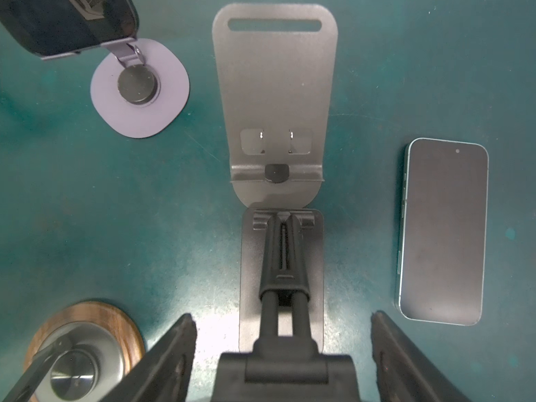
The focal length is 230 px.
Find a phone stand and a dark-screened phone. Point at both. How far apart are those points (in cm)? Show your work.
Phone stand: at (274, 100), depth ≈ 12.7 cm
Dark-screened phone: at (442, 230), depth ≈ 20.6 cm
Gap in the image plane ≈ 16.9 cm
Depth gap = 20.6 − 12.7 = 7.9 cm
Straight-line distance = √(gap in the image plane² + depth gap²) = √(16.9² + 7.9²) = 18.7 cm
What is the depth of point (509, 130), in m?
0.218
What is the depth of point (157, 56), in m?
0.214
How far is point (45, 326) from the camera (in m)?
0.190
